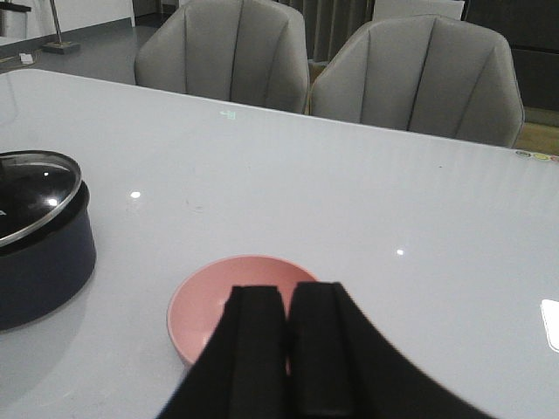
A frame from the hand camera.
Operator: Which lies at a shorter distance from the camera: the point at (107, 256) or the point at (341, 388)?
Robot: The point at (341, 388)
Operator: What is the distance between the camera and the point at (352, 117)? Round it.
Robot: 1.09 meters
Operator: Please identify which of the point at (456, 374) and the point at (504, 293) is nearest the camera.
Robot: The point at (456, 374)
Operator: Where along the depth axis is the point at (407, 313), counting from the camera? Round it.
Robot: 0.43 meters
